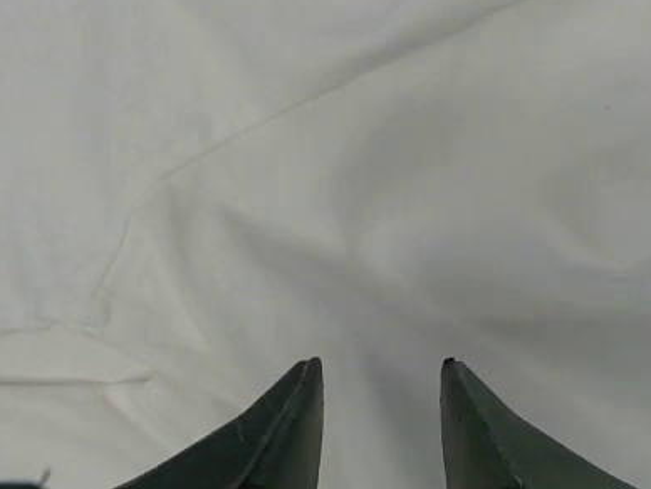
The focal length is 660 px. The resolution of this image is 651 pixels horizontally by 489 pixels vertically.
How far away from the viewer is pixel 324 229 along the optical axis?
0.19m

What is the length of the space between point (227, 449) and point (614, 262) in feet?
0.40

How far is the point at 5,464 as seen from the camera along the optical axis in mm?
250

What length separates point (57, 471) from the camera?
0.24 m

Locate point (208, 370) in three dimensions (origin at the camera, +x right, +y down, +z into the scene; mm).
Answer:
(-37, 41, 214)

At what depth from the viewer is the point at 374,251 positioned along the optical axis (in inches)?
7.45

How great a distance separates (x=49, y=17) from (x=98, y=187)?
0.165 ft

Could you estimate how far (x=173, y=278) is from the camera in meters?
0.21

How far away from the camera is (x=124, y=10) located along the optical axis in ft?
0.65

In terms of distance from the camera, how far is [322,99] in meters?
0.18

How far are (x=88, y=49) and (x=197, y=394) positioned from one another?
11.0cm

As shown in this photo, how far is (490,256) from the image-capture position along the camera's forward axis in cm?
17.9

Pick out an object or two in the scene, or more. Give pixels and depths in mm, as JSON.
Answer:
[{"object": "cloth", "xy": [423, 136], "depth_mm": 178}]

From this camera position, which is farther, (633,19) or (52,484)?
(52,484)

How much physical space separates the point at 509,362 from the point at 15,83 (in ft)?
0.56

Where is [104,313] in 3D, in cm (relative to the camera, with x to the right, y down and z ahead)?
(-7.2, 2.3, 22.2)

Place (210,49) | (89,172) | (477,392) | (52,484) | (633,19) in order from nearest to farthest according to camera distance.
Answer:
1. (477,392)
2. (633,19)
3. (210,49)
4. (89,172)
5. (52,484)

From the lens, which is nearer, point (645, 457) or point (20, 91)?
point (645, 457)
